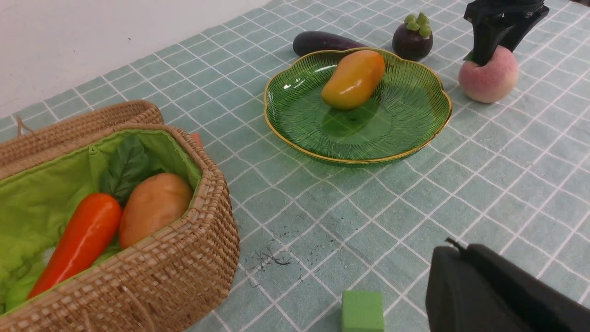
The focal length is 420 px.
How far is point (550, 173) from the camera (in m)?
0.476
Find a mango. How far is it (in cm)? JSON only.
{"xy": [355, 80], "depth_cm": 53.5}
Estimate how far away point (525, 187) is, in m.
0.461
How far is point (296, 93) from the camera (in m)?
0.578
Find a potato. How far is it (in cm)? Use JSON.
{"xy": [158, 202], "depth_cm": 35.5}
